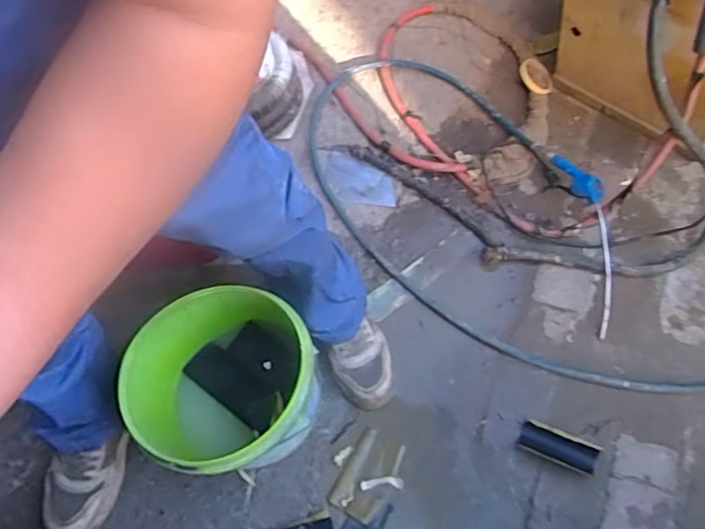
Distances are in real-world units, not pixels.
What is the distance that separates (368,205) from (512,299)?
368 mm

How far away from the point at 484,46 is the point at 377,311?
70.2 centimetres

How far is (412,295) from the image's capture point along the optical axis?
1.170m

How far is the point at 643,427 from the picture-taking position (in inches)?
39.04

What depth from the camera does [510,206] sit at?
1212 mm

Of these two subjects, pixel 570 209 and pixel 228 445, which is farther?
pixel 570 209

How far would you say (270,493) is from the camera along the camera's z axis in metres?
1.043

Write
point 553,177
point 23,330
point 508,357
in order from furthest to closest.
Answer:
1. point 553,177
2. point 508,357
3. point 23,330

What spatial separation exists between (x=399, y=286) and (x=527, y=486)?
0.429 metres

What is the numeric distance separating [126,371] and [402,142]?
732 millimetres

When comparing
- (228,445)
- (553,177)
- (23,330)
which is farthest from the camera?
(553,177)

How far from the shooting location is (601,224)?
110.0 cm

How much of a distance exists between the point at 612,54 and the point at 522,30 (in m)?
0.359

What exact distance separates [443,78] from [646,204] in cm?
55.8

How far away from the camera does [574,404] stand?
3.381 ft

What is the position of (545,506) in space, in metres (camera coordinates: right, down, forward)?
(0.319, 0.396, 0.972)

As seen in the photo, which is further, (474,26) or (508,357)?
(474,26)

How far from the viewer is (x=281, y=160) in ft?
2.686

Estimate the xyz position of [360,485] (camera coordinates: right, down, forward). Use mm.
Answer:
(19, 370, 1039)

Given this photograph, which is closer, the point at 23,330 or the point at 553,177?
the point at 23,330

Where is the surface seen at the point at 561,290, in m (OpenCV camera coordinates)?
(0.409, 0.051, 1.121)

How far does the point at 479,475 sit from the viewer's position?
1.013 meters

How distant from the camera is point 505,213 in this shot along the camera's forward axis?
120.8 centimetres
